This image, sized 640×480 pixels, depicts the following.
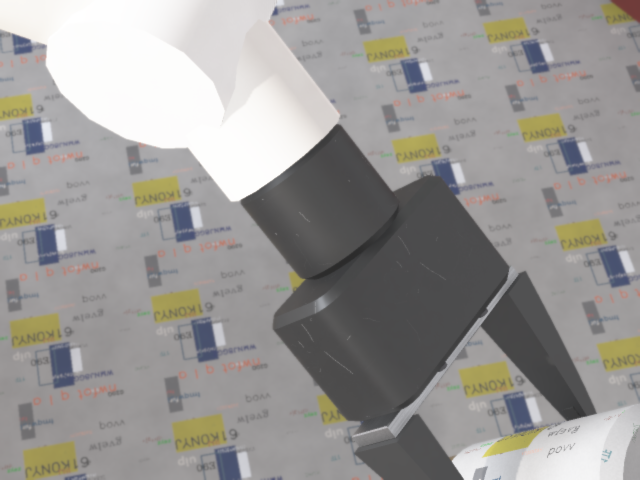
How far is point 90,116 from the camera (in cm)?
52.7

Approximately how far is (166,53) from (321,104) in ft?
0.226

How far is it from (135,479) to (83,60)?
1.211 meters

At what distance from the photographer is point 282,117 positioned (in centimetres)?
50.7

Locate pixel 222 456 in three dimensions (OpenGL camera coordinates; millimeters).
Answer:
(-118, -261, -1666)

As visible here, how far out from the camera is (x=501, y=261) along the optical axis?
559 millimetres

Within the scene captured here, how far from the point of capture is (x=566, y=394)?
22.99 inches

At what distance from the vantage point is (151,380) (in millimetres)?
1719

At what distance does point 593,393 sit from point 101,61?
1.315 m

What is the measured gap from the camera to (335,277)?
1.692ft

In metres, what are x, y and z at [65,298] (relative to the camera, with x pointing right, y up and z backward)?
(-0.328, -0.075, -1.780)

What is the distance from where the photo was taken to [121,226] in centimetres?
183.9

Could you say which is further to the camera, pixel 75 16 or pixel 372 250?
pixel 372 250

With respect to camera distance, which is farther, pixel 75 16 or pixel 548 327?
pixel 548 327

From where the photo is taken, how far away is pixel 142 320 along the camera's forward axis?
1764 millimetres

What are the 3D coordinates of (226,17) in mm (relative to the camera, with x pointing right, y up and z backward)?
(-33, 80, -494)

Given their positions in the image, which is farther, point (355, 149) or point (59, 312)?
point (59, 312)

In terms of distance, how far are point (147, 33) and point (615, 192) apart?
58.14 inches

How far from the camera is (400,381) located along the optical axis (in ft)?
1.675

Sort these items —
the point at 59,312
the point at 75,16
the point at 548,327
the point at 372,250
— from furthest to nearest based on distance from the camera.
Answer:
the point at 59,312, the point at 548,327, the point at 372,250, the point at 75,16

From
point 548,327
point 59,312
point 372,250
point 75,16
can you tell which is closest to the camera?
point 75,16

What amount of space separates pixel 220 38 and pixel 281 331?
0.372 ft

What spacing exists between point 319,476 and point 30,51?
776 mm
